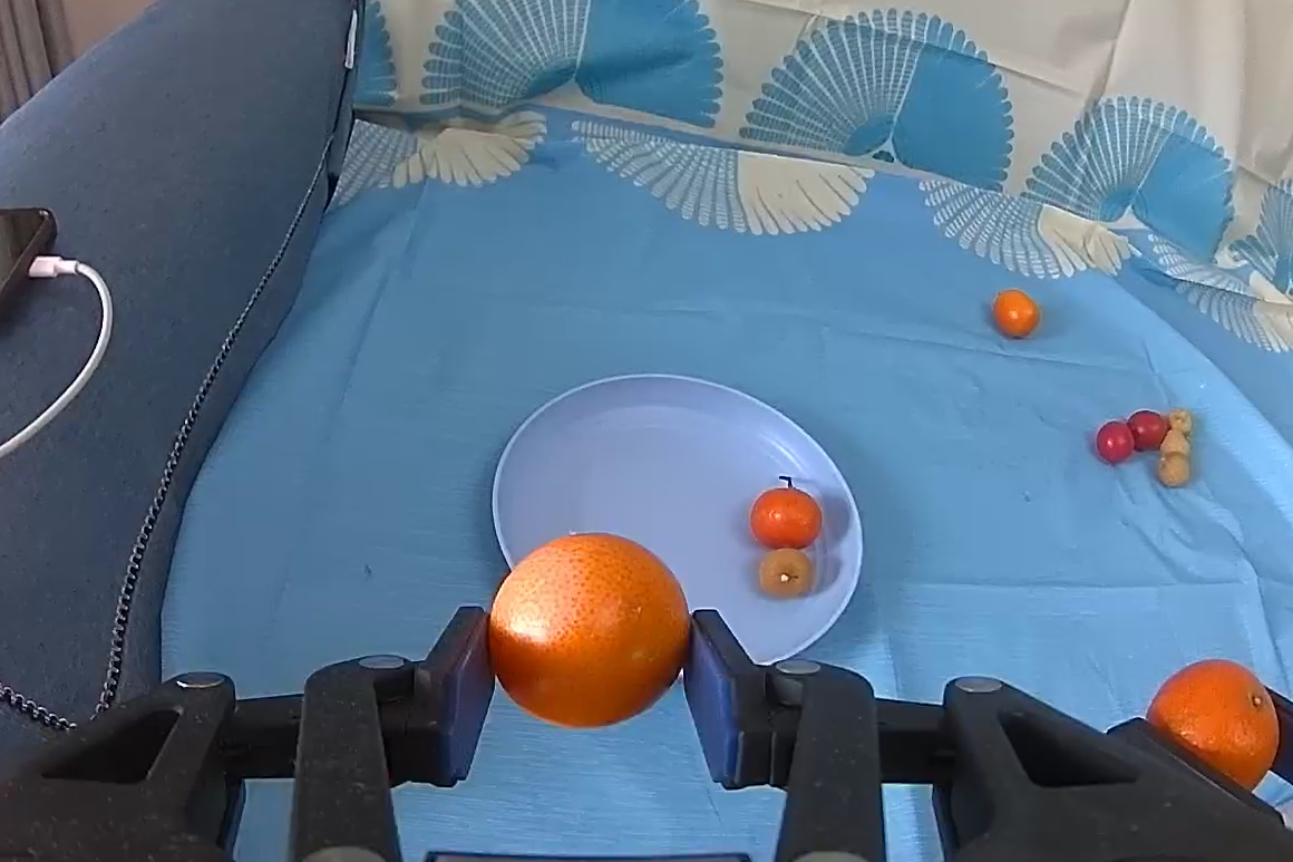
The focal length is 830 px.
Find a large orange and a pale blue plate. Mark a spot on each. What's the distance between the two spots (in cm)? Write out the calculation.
Large orange: at (589, 636), depth ≈ 12.6 cm
Pale blue plate: at (662, 464), depth ≈ 46.7 cm
Offset across the image ≈ 4.1 cm
Depth offset = 46.7 − 12.6 = 34.1 cm
Straight-line distance = √(offset across the image² + depth offset²) = √(4.1² + 34.1²) = 34.3 cm
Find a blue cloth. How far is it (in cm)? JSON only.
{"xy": [489, 333], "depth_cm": 52.9}
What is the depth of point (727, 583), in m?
0.42
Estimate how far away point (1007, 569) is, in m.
0.44
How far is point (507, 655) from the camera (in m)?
0.13
